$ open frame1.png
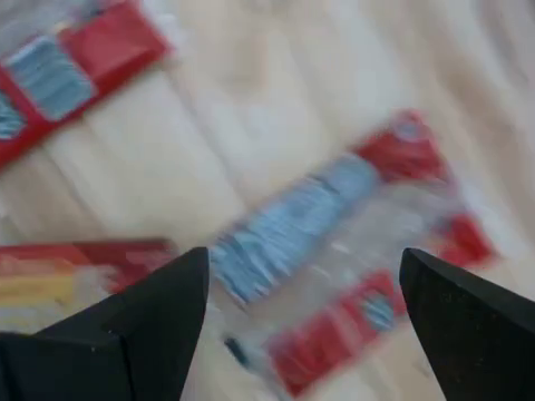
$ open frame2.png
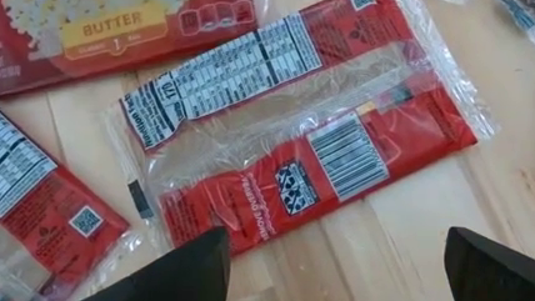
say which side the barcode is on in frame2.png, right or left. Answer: right
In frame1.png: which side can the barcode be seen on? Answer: left
